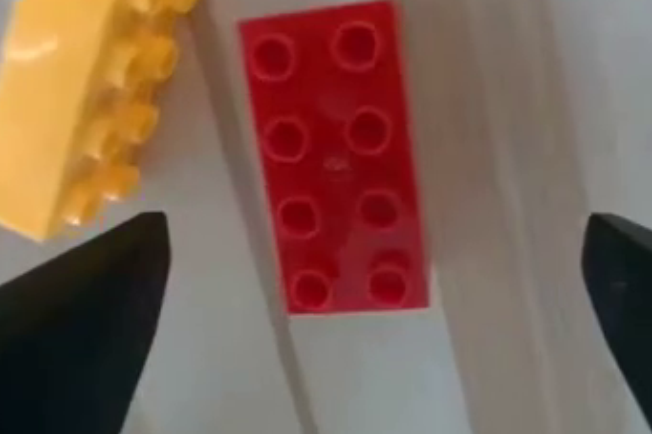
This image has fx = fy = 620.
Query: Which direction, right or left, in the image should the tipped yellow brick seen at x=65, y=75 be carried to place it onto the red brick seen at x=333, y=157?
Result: right
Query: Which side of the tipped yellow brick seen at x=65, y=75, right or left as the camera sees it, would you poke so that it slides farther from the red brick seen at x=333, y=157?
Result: right
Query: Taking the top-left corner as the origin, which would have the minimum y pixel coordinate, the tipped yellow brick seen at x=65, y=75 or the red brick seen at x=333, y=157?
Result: the tipped yellow brick
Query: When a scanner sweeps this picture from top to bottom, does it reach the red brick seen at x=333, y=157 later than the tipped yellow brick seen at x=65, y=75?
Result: yes
